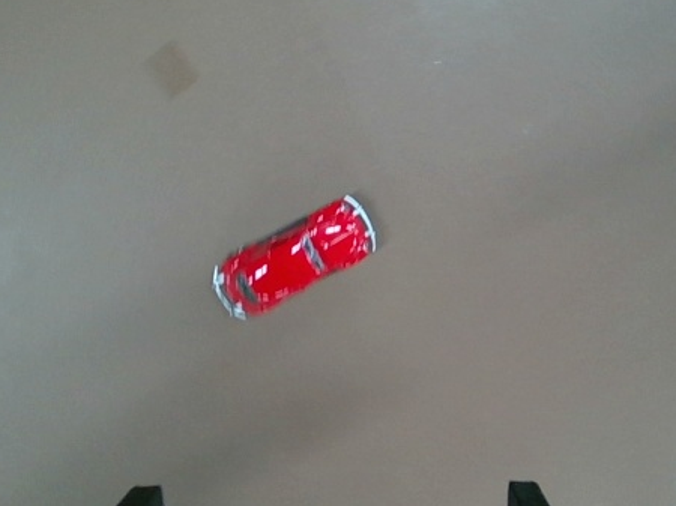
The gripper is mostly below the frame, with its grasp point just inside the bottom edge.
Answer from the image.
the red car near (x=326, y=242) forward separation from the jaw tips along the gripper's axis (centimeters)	23.9
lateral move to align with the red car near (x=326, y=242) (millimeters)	23 left
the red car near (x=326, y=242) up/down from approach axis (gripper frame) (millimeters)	64 up
